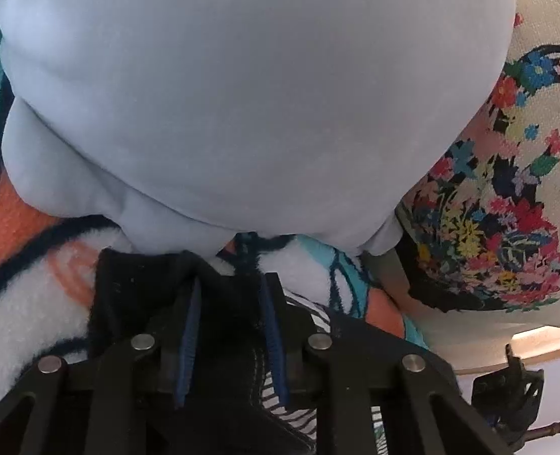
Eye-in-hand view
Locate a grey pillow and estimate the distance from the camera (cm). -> (234, 38), 5 cm
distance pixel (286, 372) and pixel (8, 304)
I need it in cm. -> 9
